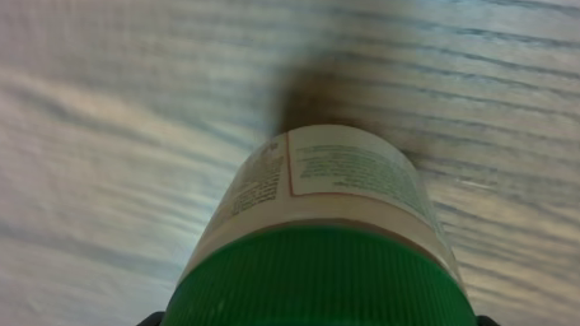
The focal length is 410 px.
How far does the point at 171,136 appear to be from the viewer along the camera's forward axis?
6.67 inches

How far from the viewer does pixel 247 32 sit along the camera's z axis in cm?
14.9

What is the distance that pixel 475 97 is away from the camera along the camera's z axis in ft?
0.467

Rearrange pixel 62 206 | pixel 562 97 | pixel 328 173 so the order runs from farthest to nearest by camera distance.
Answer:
pixel 62 206
pixel 562 97
pixel 328 173

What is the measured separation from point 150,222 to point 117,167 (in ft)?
0.090

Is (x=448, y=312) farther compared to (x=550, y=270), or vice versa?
(x=550, y=270)

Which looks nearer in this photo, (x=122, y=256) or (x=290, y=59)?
(x=290, y=59)

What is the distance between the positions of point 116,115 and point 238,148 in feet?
0.163

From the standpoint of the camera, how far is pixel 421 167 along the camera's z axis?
0.156 metres

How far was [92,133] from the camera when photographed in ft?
0.574

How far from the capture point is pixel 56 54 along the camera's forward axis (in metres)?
0.165

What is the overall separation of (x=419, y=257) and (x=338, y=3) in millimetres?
97

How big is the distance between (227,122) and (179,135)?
21mm

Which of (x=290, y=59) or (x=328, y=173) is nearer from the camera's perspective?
(x=328, y=173)

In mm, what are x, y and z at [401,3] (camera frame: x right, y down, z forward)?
(37, -53, 136)

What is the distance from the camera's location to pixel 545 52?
0.436 ft

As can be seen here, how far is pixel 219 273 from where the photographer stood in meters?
0.072

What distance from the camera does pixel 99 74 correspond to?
165mm

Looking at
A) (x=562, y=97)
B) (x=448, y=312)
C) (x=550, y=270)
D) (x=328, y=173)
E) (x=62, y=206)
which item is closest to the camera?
(x=448, y=312)

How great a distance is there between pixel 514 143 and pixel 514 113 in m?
0.011

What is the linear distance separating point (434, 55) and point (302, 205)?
0.289ft

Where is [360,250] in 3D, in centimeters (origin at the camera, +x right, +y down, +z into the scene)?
(1.2, 1.5, 7.1)

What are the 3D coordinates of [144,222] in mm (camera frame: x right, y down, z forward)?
(-63, 26, 187)
